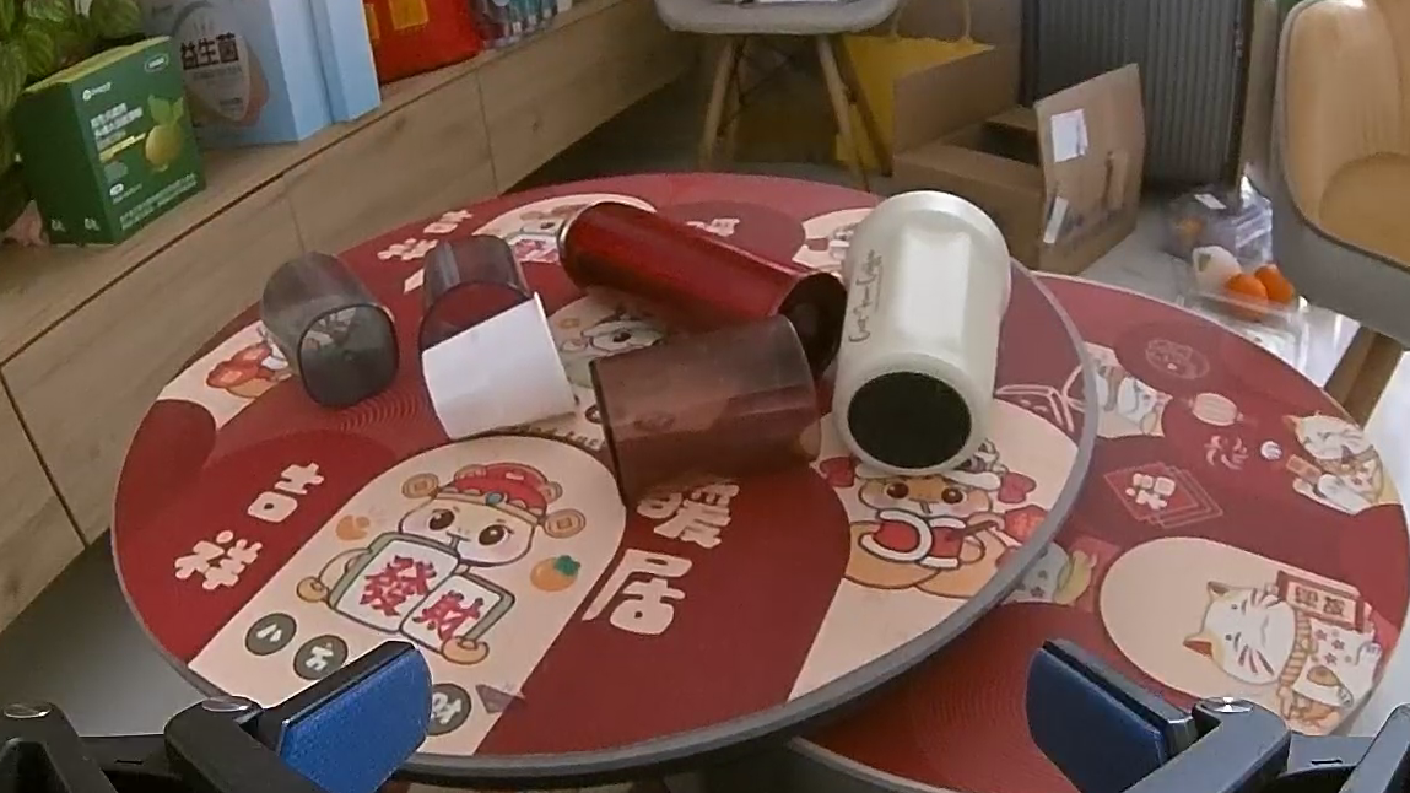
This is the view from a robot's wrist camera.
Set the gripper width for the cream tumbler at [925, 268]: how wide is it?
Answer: Approximately 0.069 m.
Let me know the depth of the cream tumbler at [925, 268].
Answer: Close to 0.402 m.
